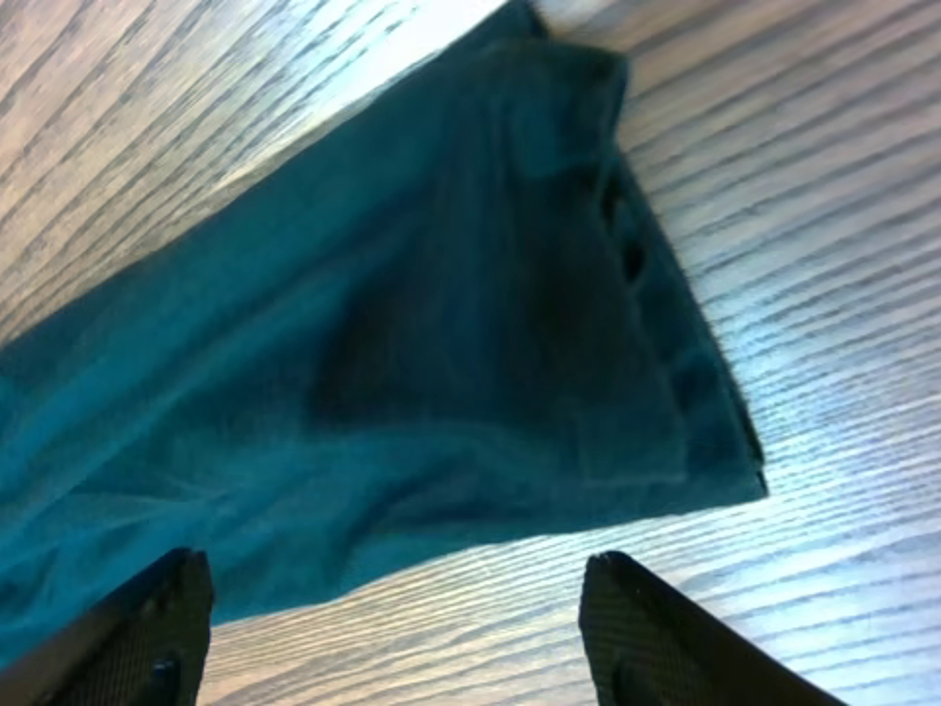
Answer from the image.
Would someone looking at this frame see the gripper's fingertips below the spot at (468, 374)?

Yes.

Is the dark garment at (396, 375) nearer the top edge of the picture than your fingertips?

Yes.

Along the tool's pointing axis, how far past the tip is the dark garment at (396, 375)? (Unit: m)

The approach-axis offset between the TCP and the dark garment at (396, 375) is 0.067m.

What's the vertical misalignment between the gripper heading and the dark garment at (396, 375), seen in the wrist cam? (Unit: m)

In the end effector frame, the vertical misalignment between the approach axis and the dark garment at (396, 375) is 0.001m up.

